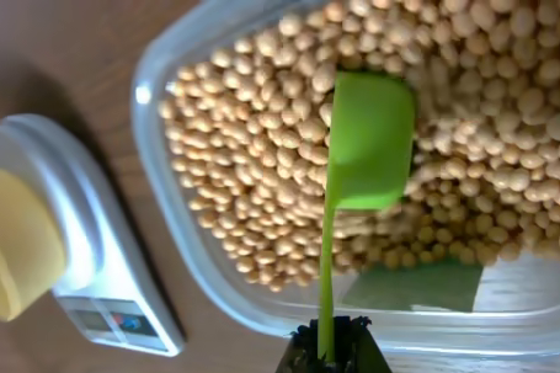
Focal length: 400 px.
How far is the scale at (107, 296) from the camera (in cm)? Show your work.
Physical size ≈ 21.7 cm
Edge pixels: (7, 118), (151, 352)
Apparent size = √((151 - 7)² + (352 - 118)²) = 275 px
Distance from the camera = focal length · physical size / apparent size = 400 · 21.7 / 275 = 31.6 cm
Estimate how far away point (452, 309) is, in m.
0.124
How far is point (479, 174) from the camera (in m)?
0.119
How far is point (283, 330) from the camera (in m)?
0.152
